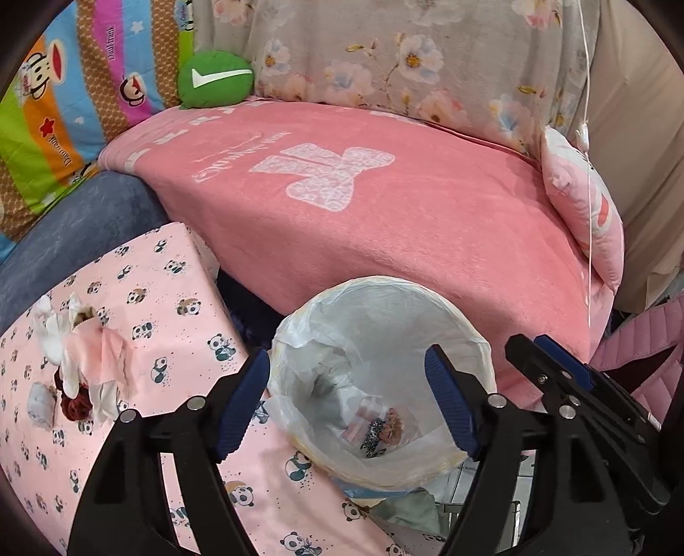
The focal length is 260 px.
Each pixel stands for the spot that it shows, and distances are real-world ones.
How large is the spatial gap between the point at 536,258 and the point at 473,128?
0.573m

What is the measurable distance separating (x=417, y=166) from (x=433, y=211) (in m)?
0.167

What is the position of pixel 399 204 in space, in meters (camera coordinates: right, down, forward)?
(0.083, -0.122, 0.410)

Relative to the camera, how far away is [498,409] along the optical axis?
6.8cm

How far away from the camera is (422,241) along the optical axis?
0.356 metres

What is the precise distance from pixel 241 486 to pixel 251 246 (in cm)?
37.9

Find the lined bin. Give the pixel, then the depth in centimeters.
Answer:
(376, 377), 45.8 centimeters

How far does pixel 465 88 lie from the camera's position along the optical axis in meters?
0.597

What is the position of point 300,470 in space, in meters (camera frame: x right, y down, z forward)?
(-0.043, 0.172, 0.189)

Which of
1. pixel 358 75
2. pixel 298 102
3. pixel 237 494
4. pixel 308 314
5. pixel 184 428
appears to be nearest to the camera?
pixel 184 428

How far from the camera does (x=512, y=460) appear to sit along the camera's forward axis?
0.158ft

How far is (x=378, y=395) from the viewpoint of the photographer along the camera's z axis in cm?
43.1

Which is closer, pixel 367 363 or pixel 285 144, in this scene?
pixel 367 363

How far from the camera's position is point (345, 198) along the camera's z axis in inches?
15.71

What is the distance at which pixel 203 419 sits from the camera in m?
0.067

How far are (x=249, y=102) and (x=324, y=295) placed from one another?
3.362 feet

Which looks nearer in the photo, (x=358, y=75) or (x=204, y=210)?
(x=204, y=210)

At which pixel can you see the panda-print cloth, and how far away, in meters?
[179,294], 0.300 meters

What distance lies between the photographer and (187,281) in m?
0.316
